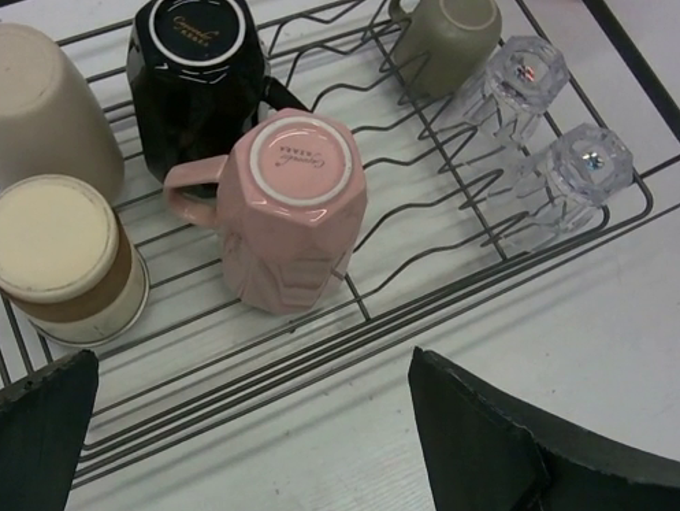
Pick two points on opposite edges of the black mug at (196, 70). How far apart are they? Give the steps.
True span ≈ 7.5 cm
Opposite edges: (134, 106), (258, 36)
Span in the image = √((258 − 134)² + (106 − 36)²) = 142 px
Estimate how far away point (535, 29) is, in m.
0.453
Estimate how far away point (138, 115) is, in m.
0.293
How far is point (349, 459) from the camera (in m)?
0.345
